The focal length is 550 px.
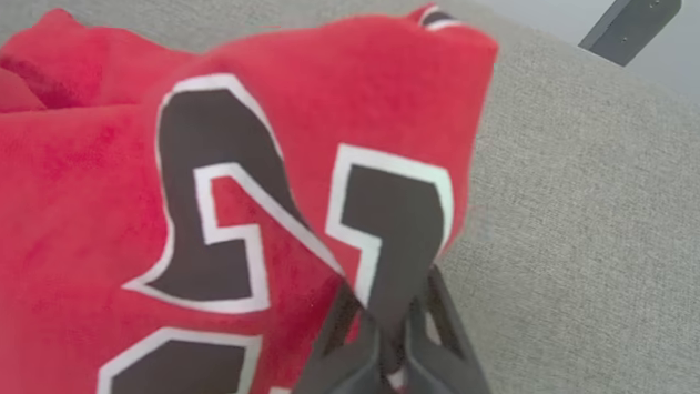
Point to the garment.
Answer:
(44, 222)

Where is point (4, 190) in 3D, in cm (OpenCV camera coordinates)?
(-9.7, -0.2, 15.8)

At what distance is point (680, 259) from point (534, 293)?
84 mm

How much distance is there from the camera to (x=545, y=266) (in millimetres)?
237

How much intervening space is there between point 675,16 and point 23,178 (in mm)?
600

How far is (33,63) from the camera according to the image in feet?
0.683

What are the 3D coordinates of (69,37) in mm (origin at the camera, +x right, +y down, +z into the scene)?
(-108, -62, 214)

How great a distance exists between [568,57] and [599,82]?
0.022 meters

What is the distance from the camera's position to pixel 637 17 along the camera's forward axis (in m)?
0.561

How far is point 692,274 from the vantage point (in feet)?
0.826

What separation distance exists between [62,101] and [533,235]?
19.8 cm

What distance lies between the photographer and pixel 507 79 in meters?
0.278

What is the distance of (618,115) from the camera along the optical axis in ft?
0.929

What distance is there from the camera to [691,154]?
0.930ft

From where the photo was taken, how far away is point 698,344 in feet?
0.782
